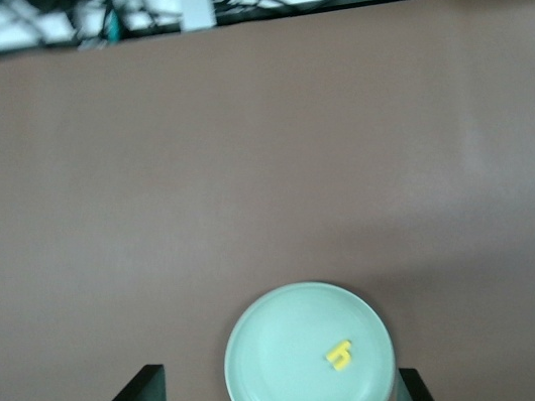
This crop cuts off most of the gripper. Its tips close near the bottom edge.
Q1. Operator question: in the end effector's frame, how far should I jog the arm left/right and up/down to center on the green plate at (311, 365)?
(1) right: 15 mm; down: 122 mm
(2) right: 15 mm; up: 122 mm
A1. (1) right: 15 mm; down: 122 mm

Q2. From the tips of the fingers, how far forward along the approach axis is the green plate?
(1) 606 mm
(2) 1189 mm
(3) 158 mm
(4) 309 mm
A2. (4) 309 mm

